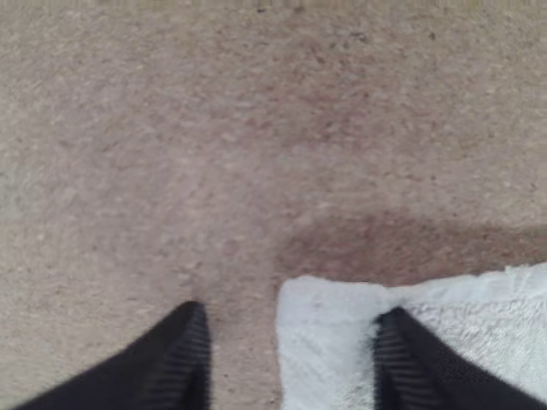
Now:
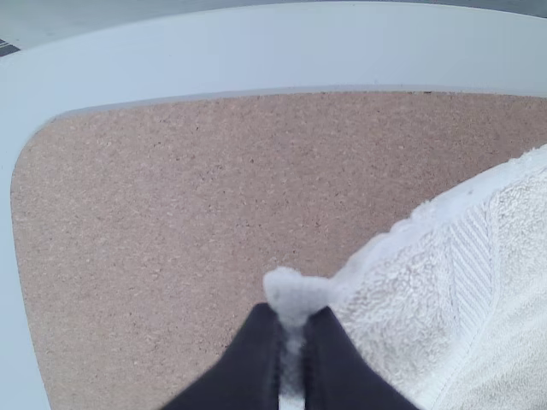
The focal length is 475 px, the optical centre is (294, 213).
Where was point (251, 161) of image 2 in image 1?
[431, 35]
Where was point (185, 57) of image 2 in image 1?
out of view
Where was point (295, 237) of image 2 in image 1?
[496, 207]
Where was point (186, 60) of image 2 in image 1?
out of view
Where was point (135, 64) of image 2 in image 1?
out of view
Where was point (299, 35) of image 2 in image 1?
out of view
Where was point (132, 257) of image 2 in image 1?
[138, 230]
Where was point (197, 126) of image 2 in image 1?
out of view
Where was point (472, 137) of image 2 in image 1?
out of view
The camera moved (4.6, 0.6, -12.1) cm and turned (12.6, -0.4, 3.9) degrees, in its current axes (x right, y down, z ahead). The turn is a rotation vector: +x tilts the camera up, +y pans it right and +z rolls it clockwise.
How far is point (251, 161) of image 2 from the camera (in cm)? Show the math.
Match in image 1: (431, 35)
Lens distortion: too large to triangulate
Depth ≈ 21.2 cm
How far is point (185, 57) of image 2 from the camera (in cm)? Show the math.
Match in image 1: out of view, so can't triangulate
Depth ≈ 20.8 cm
